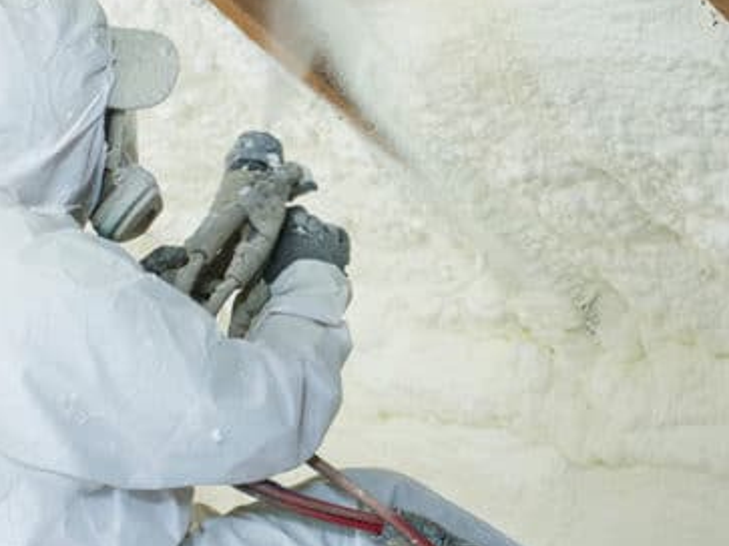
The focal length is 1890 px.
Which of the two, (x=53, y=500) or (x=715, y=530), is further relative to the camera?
(x=715, y=530)

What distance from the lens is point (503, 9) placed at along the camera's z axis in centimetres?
260

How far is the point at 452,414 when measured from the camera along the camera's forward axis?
332cm

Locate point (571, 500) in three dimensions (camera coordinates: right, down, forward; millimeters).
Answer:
(348, 384, 3156)

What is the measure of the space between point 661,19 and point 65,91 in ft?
2.71

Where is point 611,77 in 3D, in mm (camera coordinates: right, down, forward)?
(334, -265, 2548)

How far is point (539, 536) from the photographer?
3.18 meters

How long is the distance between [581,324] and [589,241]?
215 mm

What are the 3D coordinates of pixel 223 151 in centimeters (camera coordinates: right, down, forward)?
(-24, -21, 324)

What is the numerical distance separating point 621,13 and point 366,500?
783 mm

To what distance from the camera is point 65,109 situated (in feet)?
6.41

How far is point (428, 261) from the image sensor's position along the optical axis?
322cm

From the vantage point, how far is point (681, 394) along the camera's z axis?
2.99 m

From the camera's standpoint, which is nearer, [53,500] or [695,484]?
[53,500]

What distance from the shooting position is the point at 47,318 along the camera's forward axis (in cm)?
181

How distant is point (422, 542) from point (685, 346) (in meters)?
1.09

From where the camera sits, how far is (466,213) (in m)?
3.04

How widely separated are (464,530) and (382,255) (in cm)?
119

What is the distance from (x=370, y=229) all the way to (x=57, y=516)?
4.73ft

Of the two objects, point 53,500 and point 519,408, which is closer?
point 53,500

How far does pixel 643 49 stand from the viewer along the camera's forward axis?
2450 mm
